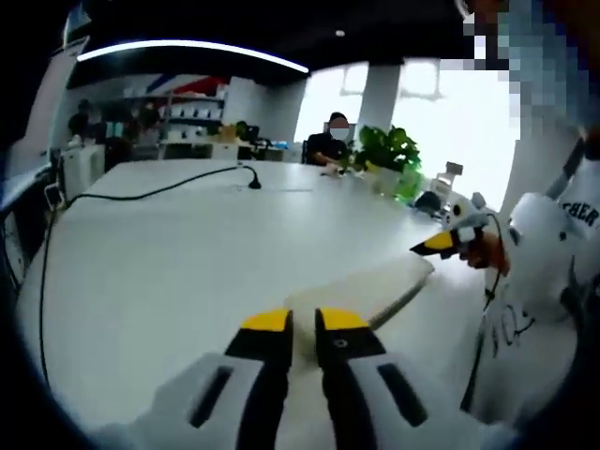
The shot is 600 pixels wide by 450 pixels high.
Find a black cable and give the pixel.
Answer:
(141, 195)

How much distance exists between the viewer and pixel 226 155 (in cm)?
256.8

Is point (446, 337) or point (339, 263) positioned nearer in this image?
point (446, 337)

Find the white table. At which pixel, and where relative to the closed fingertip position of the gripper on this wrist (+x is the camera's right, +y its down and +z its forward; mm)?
(169, 273), offset (-147, 4, 47)

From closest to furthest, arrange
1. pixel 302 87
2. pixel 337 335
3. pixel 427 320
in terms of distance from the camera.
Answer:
pixel 337 335 → pixel 427 320 → pixel 302 87

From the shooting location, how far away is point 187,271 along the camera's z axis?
0.184m

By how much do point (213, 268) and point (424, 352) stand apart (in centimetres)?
24.3

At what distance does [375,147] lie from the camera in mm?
901

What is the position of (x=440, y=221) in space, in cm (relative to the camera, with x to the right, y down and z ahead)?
(55.5, -0.6, 67.9)

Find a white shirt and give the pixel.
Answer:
[547,253]

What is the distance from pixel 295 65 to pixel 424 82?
258.5 cm

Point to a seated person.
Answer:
(333, 141)

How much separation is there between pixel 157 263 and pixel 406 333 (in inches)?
11.17

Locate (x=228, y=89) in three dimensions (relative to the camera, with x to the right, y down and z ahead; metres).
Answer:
(-1.940, -3.327, 3.783)

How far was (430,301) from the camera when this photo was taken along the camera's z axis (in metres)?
0.212

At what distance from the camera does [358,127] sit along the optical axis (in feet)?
9.219

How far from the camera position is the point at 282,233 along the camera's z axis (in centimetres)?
31.8

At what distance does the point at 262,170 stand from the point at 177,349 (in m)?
0.806

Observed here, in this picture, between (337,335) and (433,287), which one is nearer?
(337,335)

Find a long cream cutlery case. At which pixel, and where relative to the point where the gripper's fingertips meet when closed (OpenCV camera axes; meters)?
(370, 286), offset (0.069, 0.015, 0.064)

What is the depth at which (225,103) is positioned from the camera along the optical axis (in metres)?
3.911

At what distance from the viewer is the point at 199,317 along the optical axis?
0.137m

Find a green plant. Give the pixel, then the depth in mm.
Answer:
(384, 151), 879 mm
